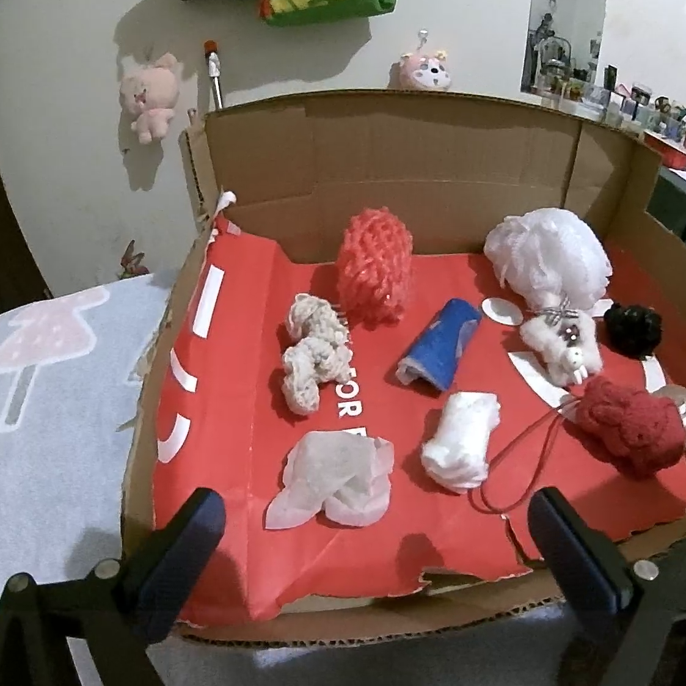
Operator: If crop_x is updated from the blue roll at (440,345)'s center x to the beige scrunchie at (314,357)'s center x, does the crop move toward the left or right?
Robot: left
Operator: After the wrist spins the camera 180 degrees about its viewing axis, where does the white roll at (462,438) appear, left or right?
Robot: left
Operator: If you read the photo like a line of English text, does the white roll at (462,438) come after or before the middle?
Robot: after
